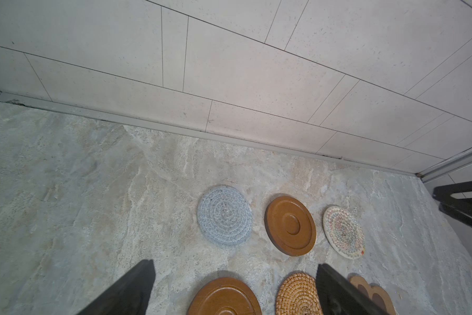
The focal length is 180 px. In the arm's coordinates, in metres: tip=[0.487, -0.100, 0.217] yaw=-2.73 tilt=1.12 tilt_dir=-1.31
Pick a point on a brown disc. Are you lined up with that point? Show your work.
Brown disc: at (290, 227)
Going straight down, the gripper lands at: (190, 292)
Error right in the picture ≈ 0.181 m
Error up in the picture ≈ 0.101 m
Picture right, in the arm's axes = (cos(yaw), sin(yaw)) = (cos(-2.73), sin(-2.73)) = (-0.916, -0.400)
Picture up, in the arm's axes = (-sin(yaw), cos(yaw)) = (0.400, -0.916)
Move = error right × picture right + error up × picture up = 0.181 × (-0.916, -0.400) + 0.101 × (0.400, -0.916) = (-0.125, -0.165) m
New position = tip + move = (0.487, -0.100) + (-0.125, -0.165) = (0.362, -0.265) m
Distance to move = √((-0.125)² + (-0.165)²) = 0.207 m
Lined up (within 0.02 m)? 0.207 ≥ 0.02, so no
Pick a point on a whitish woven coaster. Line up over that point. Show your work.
Whitish woven coaster: at (224, 211)
Going straight down, the gripper lands at: (190, 292)
Error right in the picture ≈ 0.043 m
Error up in the picture ≈ 0.116 m
Picture right, in the arm's axes = (cos(yaw), sin(yaw)) = (cos(-2.73), sin(-2.73)) = (-0.916, -0.400)
Picture up, in the arm's axes = (-sin(yaw), cos(yaw)) = (0.400, -0.916)
Move = error right × picture right + error up × picture up = 0.043 × (-0.916, -0.400) + 0.116 × (0.400, -0.916) = (0.007, -0.123) m
New position = tip + move = (0.487, -0.100) + (0.007, -0.123) = (0.494, -0.223) m
Distance to move = √(0.007² + (-0.123)²) = 0.123 m
Lined up to begin with (within 0.02 m)? 0.123 ≥ 0.02, so no
